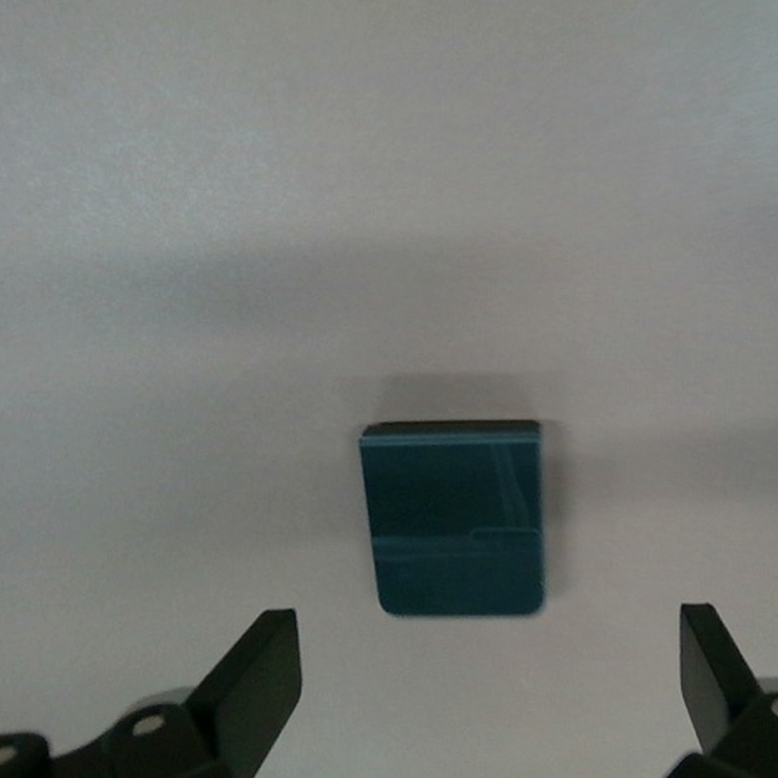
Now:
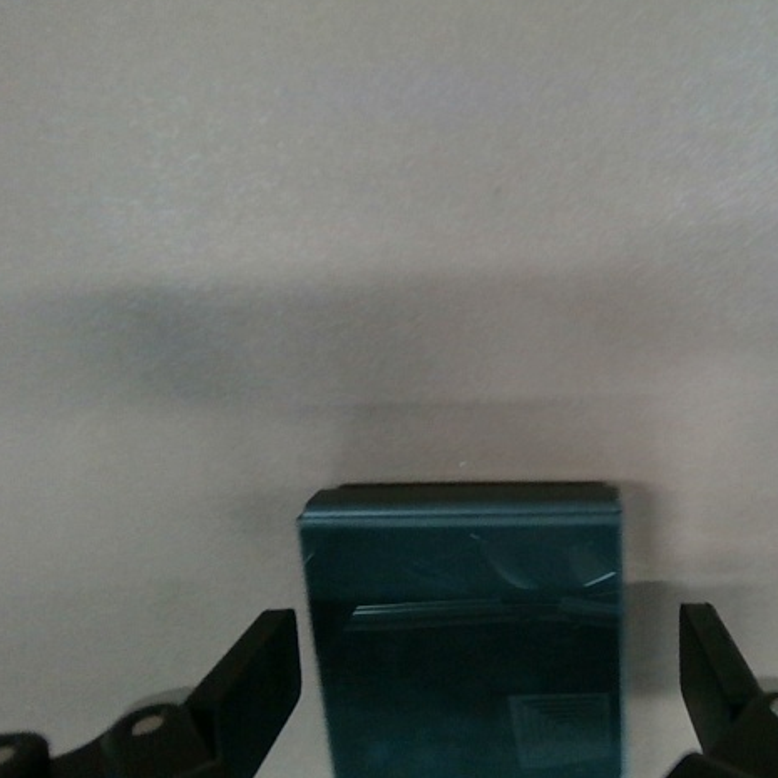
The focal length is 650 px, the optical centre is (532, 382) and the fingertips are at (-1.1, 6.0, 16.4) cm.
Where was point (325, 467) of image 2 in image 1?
[369, 410]
